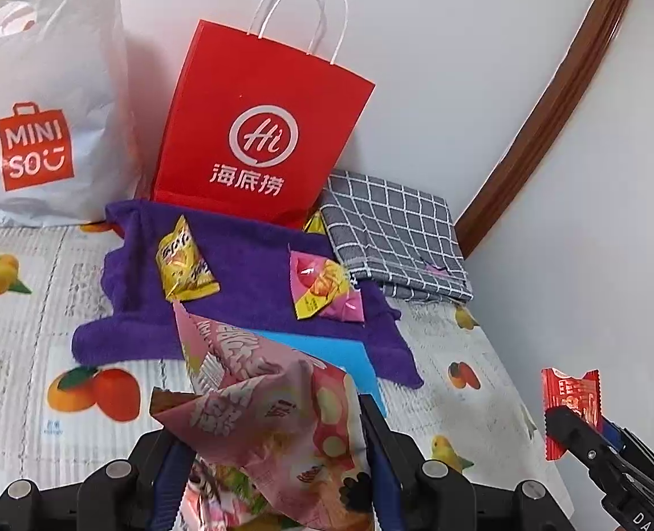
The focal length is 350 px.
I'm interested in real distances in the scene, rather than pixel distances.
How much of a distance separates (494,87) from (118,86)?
2.102 ft

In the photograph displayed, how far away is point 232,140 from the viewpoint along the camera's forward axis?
0.393 meters

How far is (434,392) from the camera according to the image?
17.11 inches

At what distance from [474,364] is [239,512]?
0.454 m

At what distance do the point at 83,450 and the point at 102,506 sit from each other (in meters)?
0.210

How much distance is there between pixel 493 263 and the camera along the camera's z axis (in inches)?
30.50

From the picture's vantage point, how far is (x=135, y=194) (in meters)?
0.406

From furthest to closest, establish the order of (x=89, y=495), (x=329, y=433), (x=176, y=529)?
1. (x=176, y=529)
2. (x=329, y=433)
3. (x=89, y=495)

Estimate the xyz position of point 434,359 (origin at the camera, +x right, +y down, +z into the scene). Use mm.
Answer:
(161, 133, 489)

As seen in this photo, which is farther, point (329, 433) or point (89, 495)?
point (329, 433)

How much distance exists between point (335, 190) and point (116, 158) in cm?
34.9

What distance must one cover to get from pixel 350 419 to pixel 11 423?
10.47 inches

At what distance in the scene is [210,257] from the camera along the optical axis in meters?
0.422

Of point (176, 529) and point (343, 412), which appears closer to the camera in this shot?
point (343, 412)

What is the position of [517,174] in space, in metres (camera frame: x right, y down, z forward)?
(0.440, -0.218, 0.704)

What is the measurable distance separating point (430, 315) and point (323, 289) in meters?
0.250

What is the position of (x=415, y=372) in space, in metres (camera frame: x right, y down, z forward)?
(0.115, 0.131, 0.419)

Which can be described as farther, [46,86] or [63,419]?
[46,86]

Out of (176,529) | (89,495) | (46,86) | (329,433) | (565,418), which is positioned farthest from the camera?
(46,86)

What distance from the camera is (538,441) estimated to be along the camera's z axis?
18.30 inches

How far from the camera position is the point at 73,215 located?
34.0cm

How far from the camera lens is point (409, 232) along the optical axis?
0.649m

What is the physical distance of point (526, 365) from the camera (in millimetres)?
667
